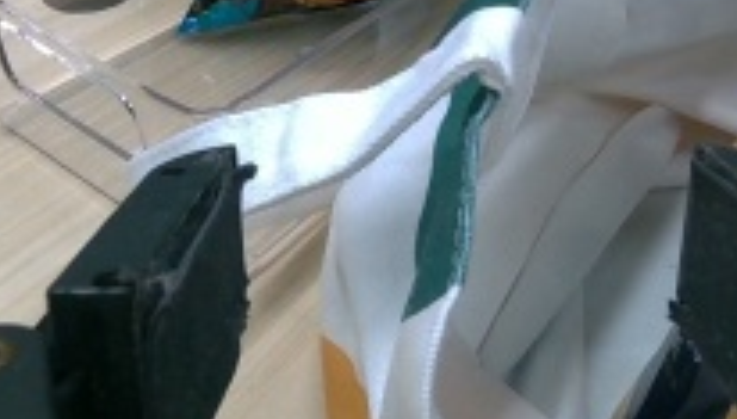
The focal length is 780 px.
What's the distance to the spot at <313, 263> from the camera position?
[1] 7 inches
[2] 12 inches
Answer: [2]
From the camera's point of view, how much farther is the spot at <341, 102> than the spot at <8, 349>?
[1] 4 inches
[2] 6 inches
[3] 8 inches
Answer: [1]
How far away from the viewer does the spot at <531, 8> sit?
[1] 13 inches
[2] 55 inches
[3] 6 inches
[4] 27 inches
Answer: [3]
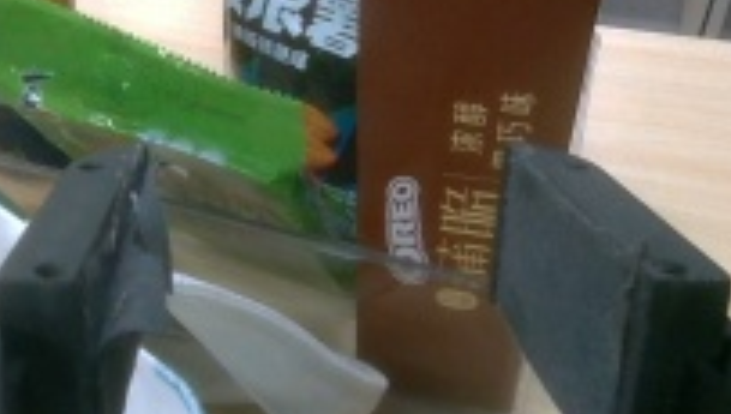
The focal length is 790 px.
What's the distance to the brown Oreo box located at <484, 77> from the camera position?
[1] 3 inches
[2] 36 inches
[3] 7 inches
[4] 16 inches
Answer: [3]
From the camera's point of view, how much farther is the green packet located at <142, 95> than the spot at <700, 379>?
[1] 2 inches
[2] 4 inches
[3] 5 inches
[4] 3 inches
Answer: [3]
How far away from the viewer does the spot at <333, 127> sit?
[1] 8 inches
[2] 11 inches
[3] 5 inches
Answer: [2]
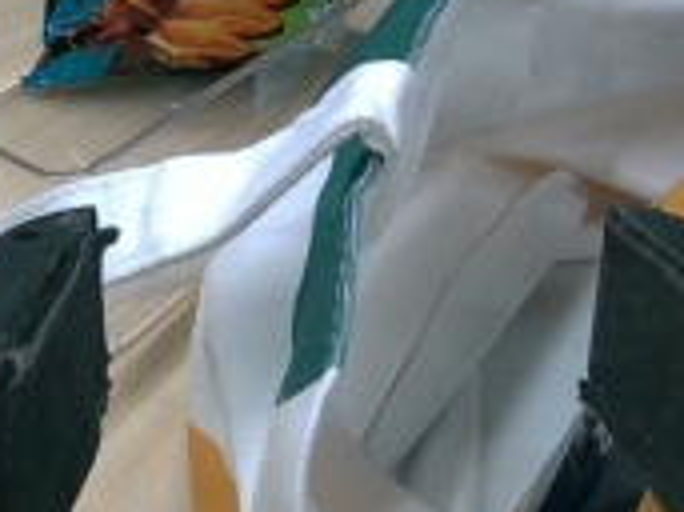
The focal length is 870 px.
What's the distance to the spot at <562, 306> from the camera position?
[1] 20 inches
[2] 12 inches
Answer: [2]
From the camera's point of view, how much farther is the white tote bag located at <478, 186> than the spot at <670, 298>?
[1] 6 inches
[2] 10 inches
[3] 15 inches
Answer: [2]
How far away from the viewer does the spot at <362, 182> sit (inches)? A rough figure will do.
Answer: 5 inches
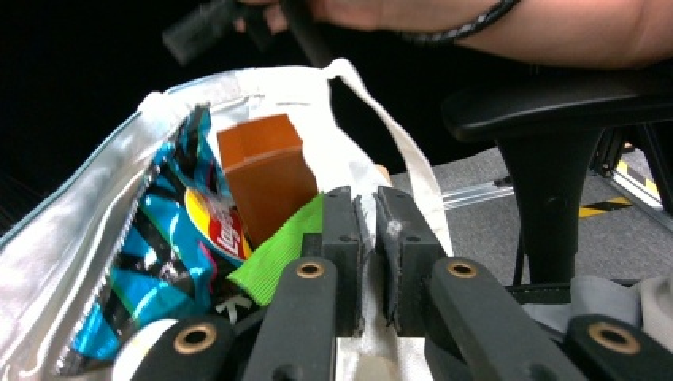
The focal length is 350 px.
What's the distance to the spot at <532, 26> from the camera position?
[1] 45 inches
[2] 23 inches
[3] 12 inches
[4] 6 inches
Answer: [3]
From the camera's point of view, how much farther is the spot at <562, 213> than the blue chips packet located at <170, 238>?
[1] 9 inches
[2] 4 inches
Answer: [1]
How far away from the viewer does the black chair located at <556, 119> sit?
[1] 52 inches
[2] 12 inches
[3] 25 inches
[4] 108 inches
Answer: [2]
